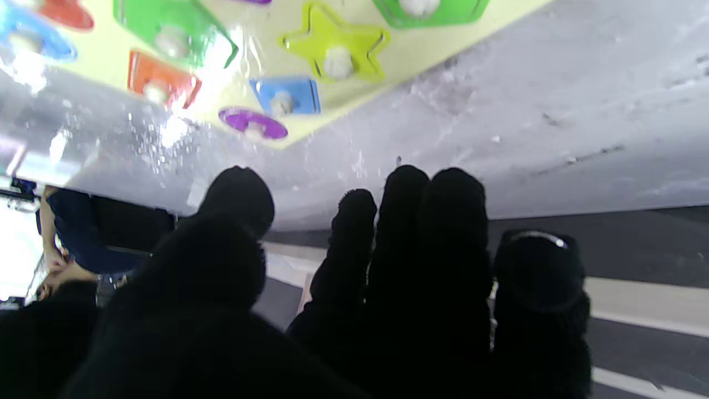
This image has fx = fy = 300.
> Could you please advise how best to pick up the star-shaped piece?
Pinch its knob and lift gently.
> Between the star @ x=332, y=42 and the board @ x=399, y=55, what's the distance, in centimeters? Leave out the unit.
3.1
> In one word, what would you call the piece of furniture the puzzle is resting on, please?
Table
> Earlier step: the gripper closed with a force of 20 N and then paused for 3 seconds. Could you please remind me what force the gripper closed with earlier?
20 N
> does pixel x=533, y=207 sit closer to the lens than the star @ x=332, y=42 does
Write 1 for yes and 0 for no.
0
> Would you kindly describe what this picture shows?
A black gripper hand with several fingers hovers near the edge of a scuffed, pale surface holding a puzzle of colourful knobbed shapes.
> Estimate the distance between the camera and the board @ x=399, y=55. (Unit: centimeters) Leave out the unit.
13.8
